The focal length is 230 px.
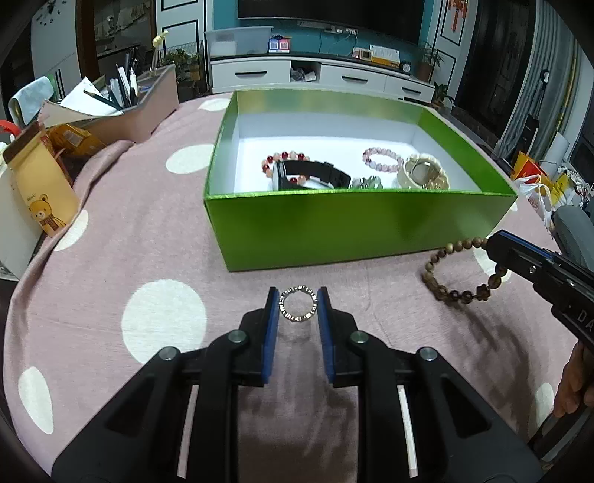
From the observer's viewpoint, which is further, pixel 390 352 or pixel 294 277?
pixel 294 277

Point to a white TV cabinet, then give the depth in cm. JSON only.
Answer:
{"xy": [319, 74], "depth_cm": 148.0}

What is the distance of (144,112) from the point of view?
10.43 inches

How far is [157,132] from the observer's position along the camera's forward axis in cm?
31.0

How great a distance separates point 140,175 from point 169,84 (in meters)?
0.24

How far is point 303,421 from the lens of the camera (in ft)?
0.33

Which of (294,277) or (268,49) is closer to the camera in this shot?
(294,277)

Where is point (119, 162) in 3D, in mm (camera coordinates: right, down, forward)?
(-268, -110, 254)

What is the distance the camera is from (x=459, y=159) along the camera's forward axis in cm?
22.3

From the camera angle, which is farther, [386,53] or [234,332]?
[386,53]

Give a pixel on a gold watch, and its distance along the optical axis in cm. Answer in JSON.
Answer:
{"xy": [423, 174], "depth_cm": 23.4}

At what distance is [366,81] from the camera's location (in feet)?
5.07

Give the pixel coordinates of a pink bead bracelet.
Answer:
[382,158]

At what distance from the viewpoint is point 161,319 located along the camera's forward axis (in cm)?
13.3

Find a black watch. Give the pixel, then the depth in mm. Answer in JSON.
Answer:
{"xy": [311, 172], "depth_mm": 223}

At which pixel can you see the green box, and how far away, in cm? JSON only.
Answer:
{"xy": [356, 219], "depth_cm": 13.4}

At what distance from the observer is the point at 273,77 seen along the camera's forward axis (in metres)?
1.43

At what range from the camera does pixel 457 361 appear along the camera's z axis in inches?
4.82

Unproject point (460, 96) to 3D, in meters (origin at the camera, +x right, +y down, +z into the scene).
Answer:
(2.015, -1.711, 1.868)

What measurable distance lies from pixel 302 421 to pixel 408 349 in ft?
0.29

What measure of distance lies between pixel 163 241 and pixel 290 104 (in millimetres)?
216

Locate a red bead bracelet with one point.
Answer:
(284,158)

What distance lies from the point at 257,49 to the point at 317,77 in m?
0.54
